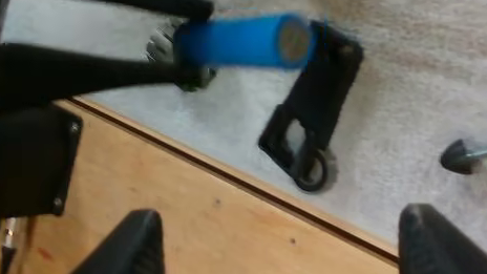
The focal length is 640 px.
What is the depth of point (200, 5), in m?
0.237
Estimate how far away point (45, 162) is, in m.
0.565
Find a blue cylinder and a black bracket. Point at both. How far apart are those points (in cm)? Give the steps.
Blue cylinder: at (278, 41), depth ≈ 19.9 cm
Black bracket: at (318, 93), depth ≈ 40.1 cm
Gap across the image ≈ 4.2 cm
Depth gap = 40.1 - 19.9 = 20.2 cm
Distance = sqrt(gap across the image^2 + depth gap^2) = sqrt(4.2^2 + 20.2^2) = 20.6 cm
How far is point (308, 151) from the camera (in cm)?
40.0
